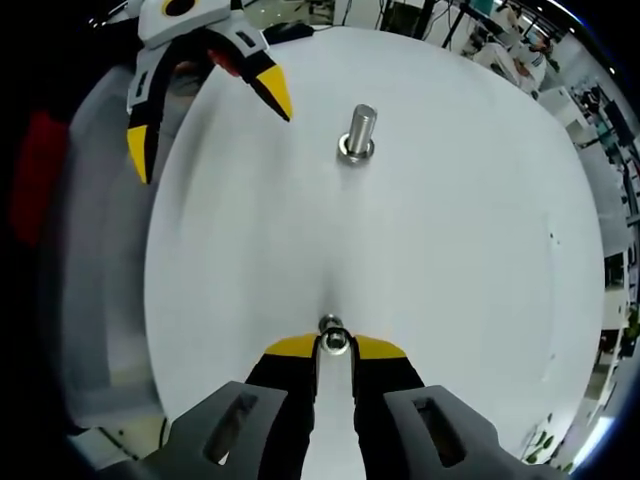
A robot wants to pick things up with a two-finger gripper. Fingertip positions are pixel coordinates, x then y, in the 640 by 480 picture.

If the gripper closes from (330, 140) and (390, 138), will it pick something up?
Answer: Yes

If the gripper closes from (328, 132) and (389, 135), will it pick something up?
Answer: Yes

